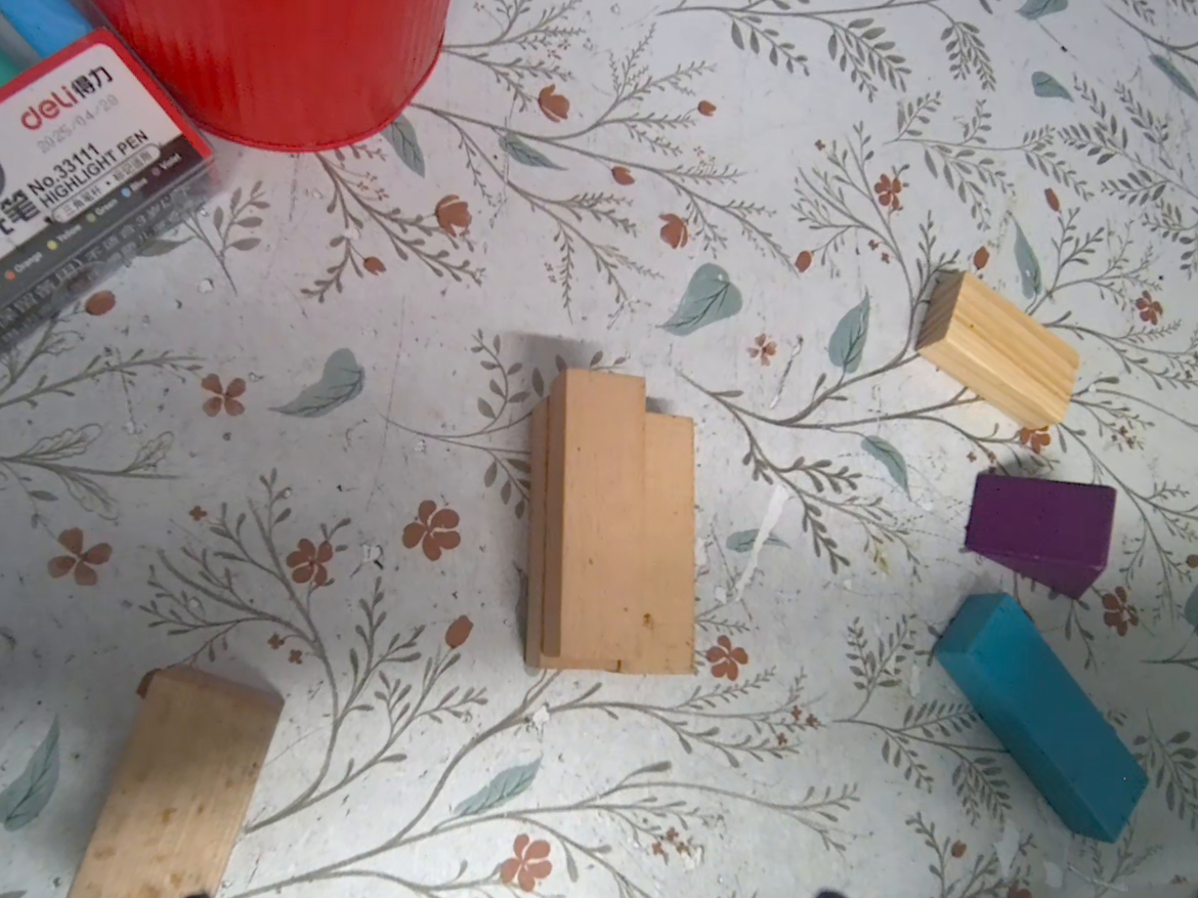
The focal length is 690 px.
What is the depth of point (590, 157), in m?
0.233
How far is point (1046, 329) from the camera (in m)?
0.263
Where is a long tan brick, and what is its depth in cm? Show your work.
Pixel: (163, 819)
Edges: (103, 804), (232, 851)
Size in the image = sqrt((232 - 103)^2 + (851 - 804)^2) = 137 px
Physical size: about 2.9 cm
Distance from the camera = focal length * physical size / size in the image = 690 * 2.9 / 137 = 14.6 cm
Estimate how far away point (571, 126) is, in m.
0.232
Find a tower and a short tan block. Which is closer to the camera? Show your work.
Tower: pixel (613, 522), depth: about 19.1 cm
Short tan block: pixel (997, 348), depth: about 25.6 cm
Depths: 19.1 < 25.6
Answer: tower
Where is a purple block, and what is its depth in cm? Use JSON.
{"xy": [1043, 532], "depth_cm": 24.9}
